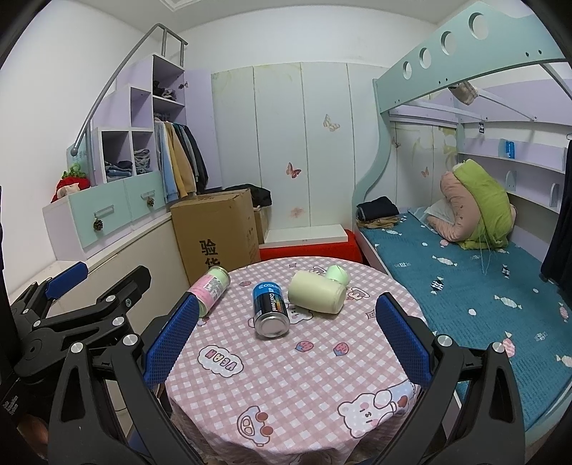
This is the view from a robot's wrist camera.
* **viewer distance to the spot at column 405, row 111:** 1501 millimetres
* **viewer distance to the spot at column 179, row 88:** 1467 millimetres
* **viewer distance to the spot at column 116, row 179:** 885 millimetres
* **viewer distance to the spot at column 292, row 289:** 447 millimetres
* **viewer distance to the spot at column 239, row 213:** 1205 millimetres
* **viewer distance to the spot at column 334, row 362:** 317 millimetres
